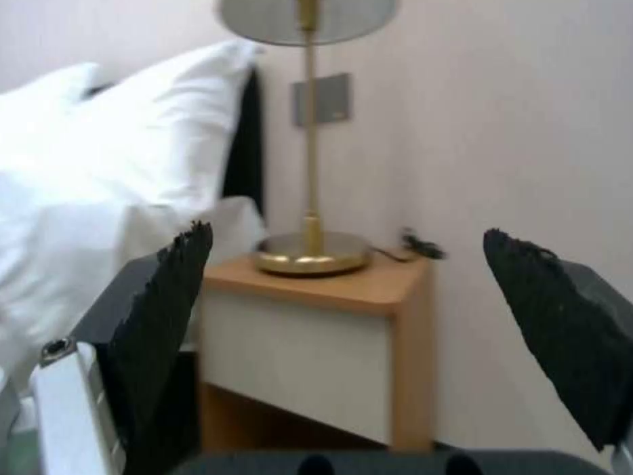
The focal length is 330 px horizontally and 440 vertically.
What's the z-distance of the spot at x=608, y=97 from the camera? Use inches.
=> Somewhere near 24.7 in.
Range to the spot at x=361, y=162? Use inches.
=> 34.3 in, roughly.
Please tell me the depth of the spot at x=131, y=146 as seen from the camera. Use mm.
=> 780 mm.
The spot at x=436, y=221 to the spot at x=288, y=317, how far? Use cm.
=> 45.0 cm or so.
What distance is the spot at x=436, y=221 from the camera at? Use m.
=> Roughly 0.794 m from the viewpoint.
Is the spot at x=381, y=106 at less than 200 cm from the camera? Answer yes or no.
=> yes
